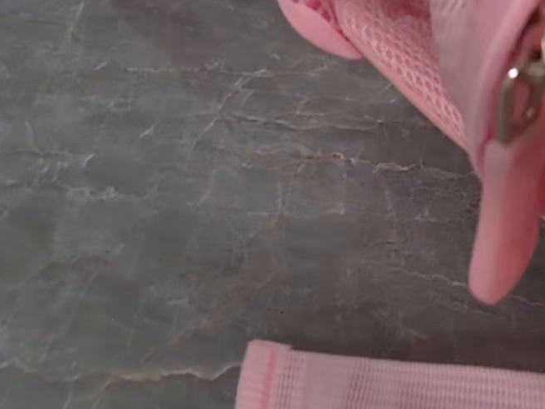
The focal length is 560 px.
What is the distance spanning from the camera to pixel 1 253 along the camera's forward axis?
22.3cm

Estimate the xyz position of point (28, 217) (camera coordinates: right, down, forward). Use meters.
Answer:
(-0.080, 0.005, 0.229)

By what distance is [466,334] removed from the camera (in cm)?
17.2

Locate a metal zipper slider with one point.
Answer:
(527, 94)

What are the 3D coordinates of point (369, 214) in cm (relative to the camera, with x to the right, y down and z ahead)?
(3.6, 0.3, 20.4)

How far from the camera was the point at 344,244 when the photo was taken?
0.651ft

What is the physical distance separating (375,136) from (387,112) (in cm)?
1.3

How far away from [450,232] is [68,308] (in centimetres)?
12.8

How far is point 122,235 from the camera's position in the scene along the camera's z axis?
0.715 feet

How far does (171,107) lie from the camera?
24.8cm

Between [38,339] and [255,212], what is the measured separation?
2.97 inches

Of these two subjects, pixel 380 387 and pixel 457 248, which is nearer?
pixel 380 387

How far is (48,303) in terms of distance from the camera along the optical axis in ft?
0.682

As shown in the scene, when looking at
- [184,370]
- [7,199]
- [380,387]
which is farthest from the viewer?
[7,199]

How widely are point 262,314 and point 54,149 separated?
0.350ft

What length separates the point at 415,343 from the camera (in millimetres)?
174

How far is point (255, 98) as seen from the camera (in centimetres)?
24.4

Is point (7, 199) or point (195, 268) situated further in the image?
point (7, 199)
